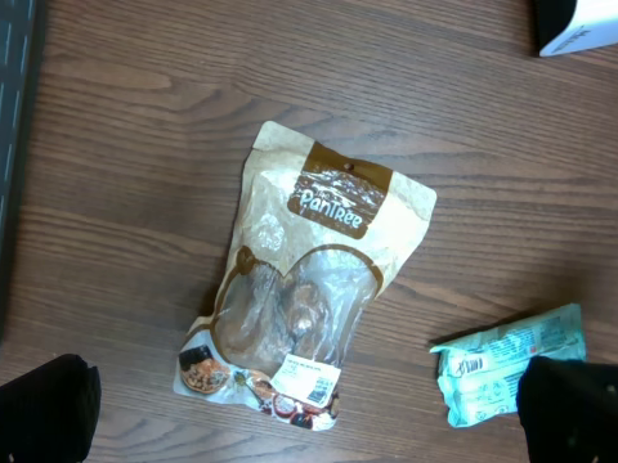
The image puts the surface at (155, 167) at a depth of 13 in.
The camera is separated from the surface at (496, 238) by 15 in.
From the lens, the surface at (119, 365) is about 14 in away.
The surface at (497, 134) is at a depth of 14 in.
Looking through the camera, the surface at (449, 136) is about 14 in away.
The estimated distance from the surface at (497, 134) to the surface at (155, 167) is 11 in.
